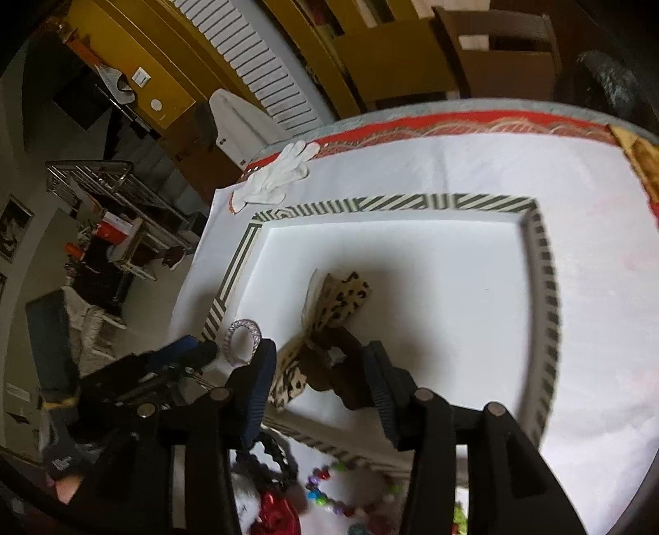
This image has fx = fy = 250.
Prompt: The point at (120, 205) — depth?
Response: 197.8 cm

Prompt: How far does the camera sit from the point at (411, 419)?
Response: 6.8 cm

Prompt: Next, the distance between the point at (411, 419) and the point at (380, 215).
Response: 22.1 cm

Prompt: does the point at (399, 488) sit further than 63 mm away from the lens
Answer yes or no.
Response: Yes

